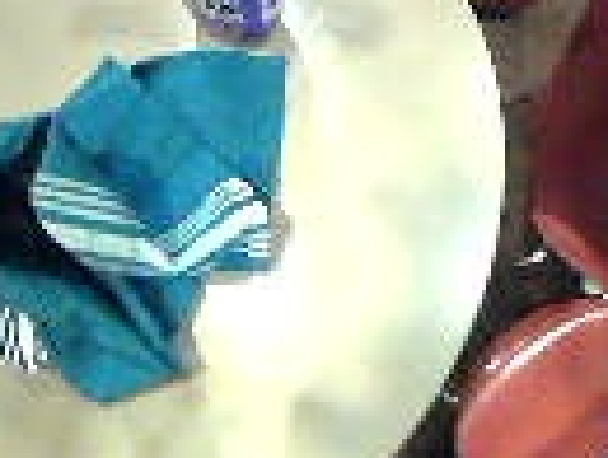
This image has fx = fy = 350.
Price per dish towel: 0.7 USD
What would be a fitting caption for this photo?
A crumpled teal cloth with white stripes lies on a pale round table beside red chairs.
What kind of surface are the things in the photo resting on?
They are resting on a pale tabletop with a curved edge.
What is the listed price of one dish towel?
0.7 USD
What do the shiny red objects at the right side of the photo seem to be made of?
They seem to be made of smooth, glossy plastic.
What's the range from the camera to the point at (x=544, y=399)? Use centimeters. Digits only.
54.0
How far away from the viewer does the round white table at (x=381, y=119) sit? Use centimeters. Digits only.
27.2
